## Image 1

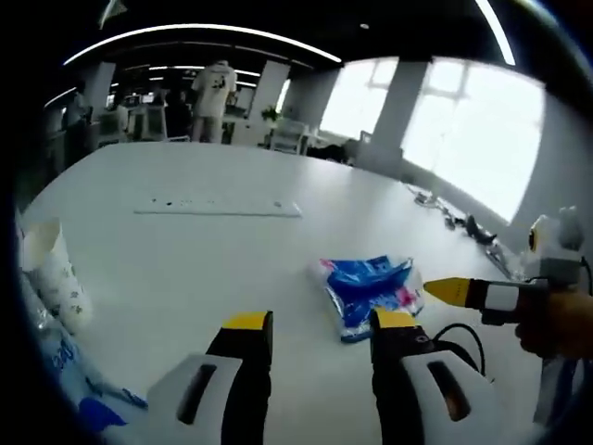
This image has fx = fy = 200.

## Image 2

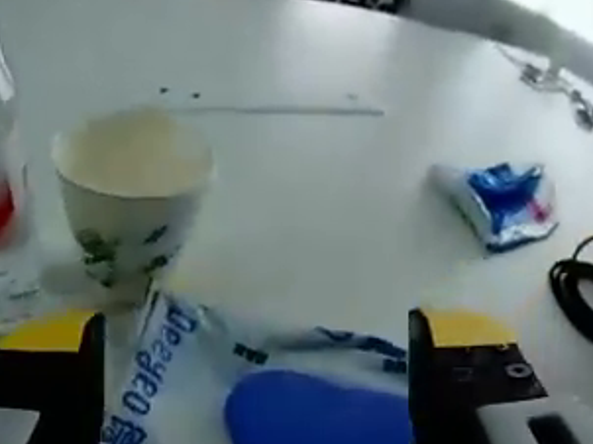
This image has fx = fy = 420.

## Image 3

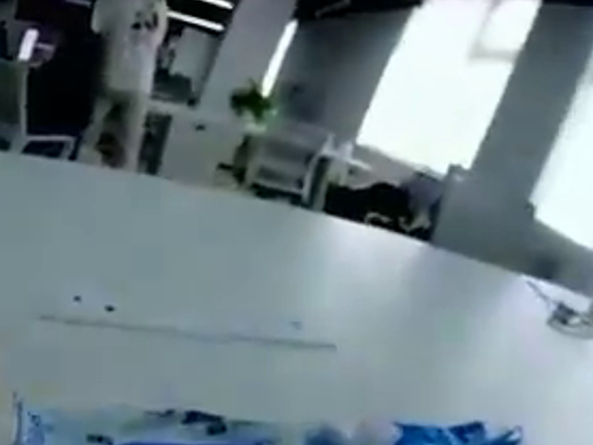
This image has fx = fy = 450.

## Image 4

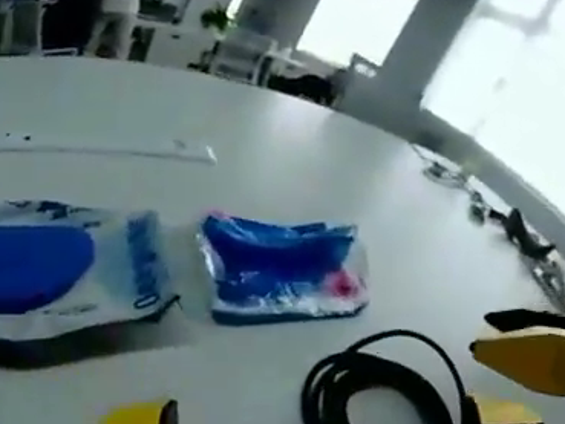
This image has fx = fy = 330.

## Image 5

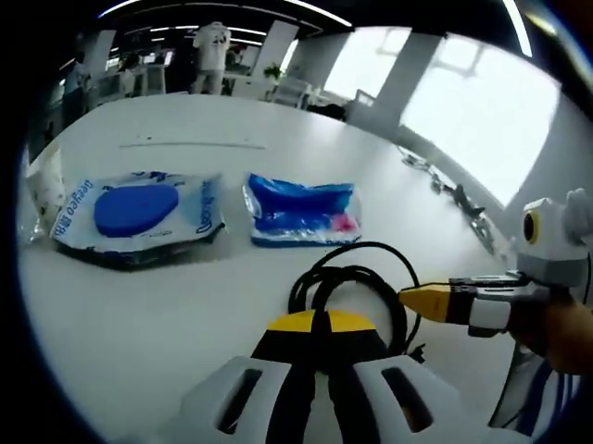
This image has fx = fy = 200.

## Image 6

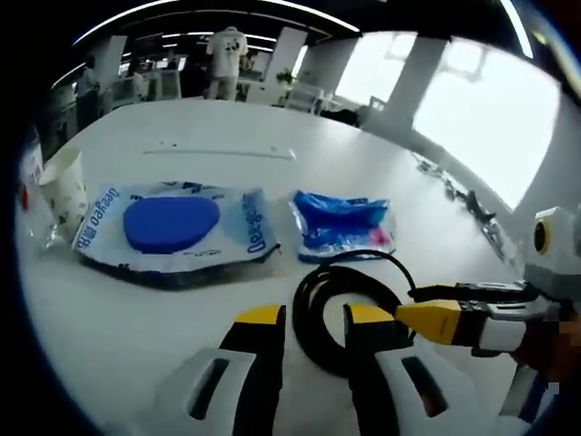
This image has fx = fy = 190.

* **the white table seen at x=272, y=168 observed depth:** 0.30 m
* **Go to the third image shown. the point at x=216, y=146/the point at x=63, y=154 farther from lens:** the point at x=216, y=146
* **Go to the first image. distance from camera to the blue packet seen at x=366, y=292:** 0.20 m
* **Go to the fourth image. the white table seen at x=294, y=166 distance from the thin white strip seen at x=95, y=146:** 0.27 m
